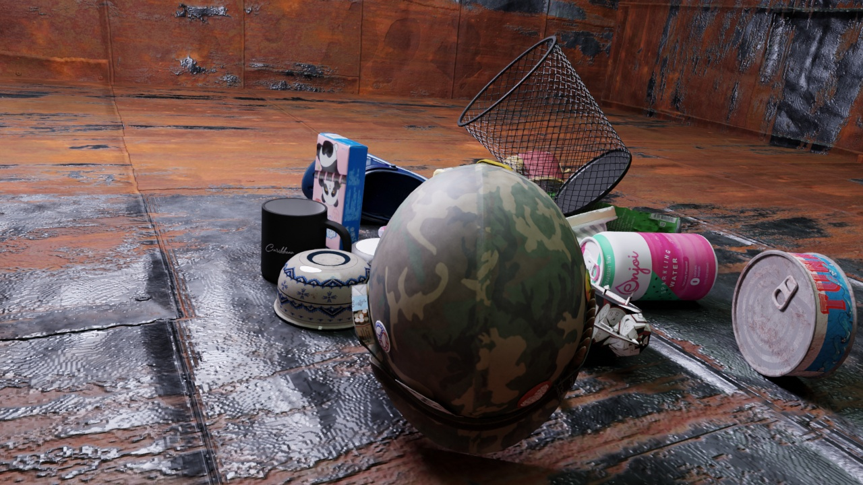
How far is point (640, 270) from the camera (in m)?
0.756
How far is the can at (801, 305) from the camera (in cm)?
63.9
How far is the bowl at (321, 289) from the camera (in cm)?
68.5
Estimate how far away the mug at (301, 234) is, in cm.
75.8
